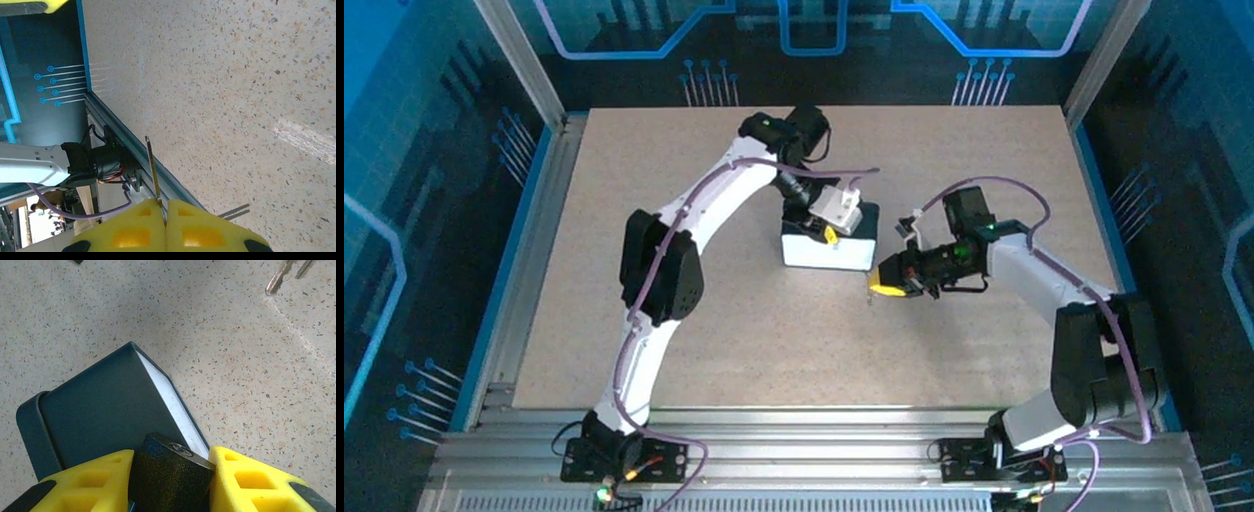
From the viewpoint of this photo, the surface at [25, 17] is 62.7 cm away.
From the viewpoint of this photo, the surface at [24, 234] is 560.7 cm away.
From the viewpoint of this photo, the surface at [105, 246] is 6.2 cm away.
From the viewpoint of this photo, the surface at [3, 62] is 64.2 cm away.
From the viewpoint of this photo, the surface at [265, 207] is 22.5 cm away.
